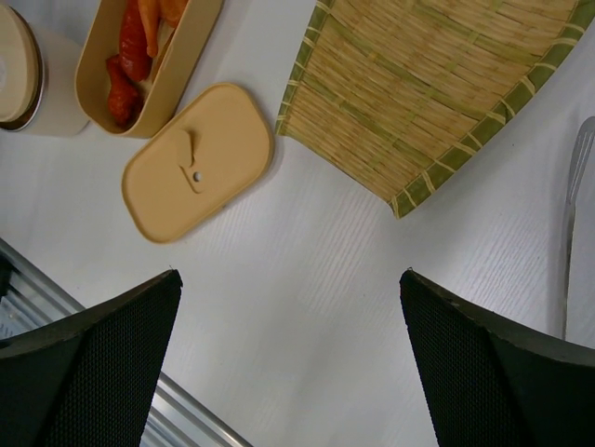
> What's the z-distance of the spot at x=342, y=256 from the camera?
31.8 cm
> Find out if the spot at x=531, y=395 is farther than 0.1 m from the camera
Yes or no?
no
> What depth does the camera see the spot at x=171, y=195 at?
38.0 cm
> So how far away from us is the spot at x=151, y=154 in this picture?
38.4 cm
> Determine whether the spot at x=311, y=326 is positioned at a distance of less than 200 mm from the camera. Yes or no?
no
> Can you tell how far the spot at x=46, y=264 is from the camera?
48.3 cm
